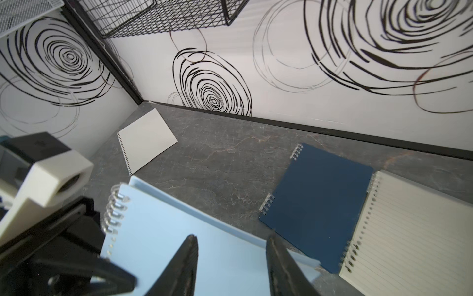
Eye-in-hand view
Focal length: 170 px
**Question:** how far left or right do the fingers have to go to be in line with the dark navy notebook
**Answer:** Right: 17.8 centimeters

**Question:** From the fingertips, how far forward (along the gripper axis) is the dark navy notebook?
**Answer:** 20.3 centimeters

